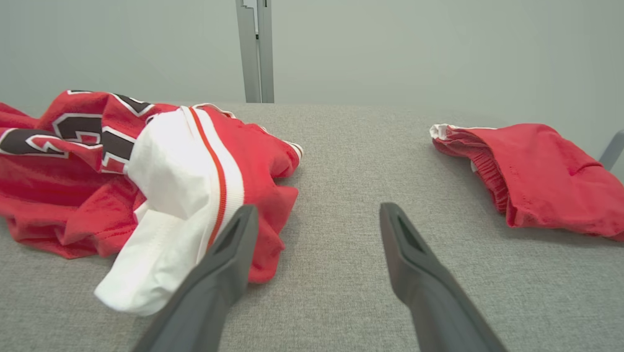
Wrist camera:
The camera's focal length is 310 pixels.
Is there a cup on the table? No, there is no cup in view.
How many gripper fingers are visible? Two fingers.
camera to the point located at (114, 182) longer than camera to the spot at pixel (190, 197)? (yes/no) yes
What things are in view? A crumpled red, white and black garment, a folded red cloth item, a grey surface, a pale panel behind it and two dark gripper fingers.
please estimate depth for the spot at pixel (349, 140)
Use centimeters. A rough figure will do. 35 cm
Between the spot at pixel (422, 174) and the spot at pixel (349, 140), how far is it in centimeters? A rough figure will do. 9 cm
